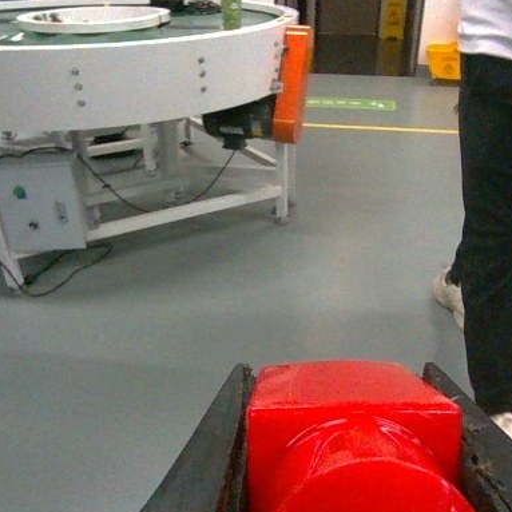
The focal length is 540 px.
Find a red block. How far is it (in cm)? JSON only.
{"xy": [357, 499], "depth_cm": 6.3}
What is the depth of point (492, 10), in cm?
105.6
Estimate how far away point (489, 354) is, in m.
1.32
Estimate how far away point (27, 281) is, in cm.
203.7
